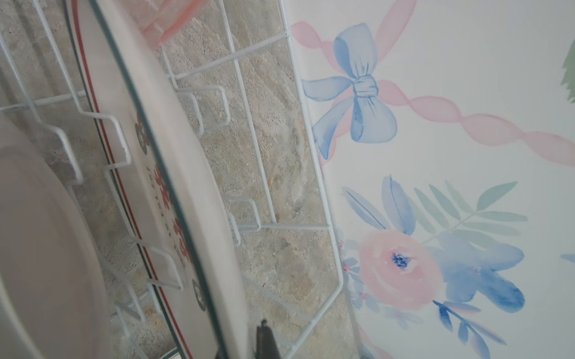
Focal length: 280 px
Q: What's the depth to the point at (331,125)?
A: 0.432 meters
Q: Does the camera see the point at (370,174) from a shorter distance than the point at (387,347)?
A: yes
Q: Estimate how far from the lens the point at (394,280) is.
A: 0.487 meters
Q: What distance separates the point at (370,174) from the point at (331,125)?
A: 0.088 meters
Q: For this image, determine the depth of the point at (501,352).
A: 0.434 meters
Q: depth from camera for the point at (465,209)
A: 0.383 meters
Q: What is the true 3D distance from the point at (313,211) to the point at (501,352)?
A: 0.310 meters
